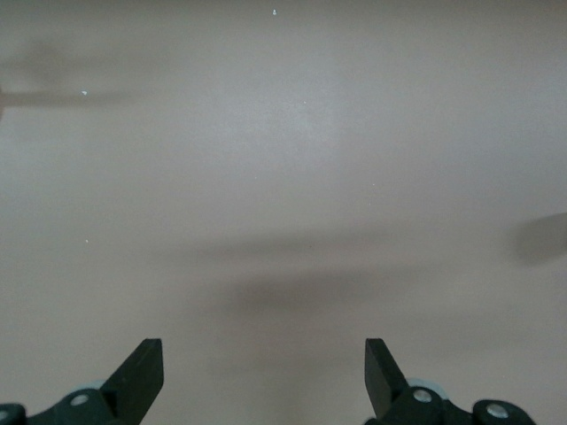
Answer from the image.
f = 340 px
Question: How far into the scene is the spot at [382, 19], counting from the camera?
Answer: 20.8 inches.

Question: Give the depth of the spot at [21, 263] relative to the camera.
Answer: 23.3 inches.

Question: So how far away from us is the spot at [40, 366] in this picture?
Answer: 24.5 inches.

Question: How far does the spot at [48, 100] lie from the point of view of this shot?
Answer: 21.6 inches.

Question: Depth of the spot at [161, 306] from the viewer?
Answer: 23.8 inches.

